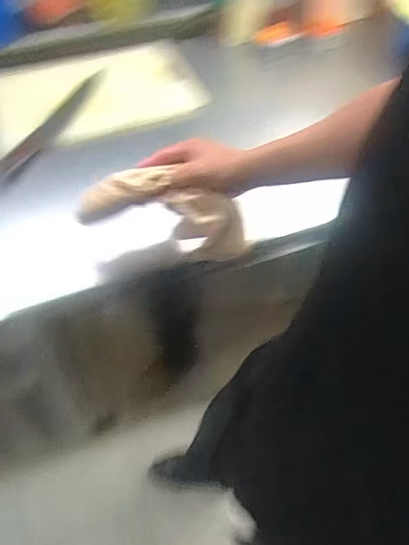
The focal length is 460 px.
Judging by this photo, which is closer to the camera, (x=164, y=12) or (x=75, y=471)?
(x=164, y=12)

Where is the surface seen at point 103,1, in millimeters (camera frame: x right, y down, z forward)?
(-196, -521, 866)

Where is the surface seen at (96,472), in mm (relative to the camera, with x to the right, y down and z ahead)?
(-283, 519, 1197)

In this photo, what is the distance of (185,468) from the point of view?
3.791ft

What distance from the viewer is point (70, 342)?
917 mm

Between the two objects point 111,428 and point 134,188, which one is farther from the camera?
point 111,428

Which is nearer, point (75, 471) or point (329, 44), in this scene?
point (329, 44)

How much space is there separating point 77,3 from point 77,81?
0.144 metres

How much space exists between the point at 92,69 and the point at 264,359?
2.245 feet

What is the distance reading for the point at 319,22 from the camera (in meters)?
1.080

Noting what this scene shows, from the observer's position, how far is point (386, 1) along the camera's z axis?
102.6cm

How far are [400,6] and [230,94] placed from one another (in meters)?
0.426

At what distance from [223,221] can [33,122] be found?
676mm

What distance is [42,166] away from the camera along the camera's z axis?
81.4cm

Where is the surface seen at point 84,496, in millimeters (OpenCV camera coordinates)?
(-305, 564, 1164)

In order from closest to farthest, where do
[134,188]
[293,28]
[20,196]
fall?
[134,188] → [20,196] → [293,28]

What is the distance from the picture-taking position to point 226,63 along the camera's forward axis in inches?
37.77

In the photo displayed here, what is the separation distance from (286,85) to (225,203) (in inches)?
24.35

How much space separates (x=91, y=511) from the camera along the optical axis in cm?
114.8

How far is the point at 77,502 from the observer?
115.4 centimetres

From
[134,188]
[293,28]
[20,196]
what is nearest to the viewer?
[134,188]

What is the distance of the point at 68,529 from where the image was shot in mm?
1126

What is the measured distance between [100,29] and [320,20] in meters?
0.517
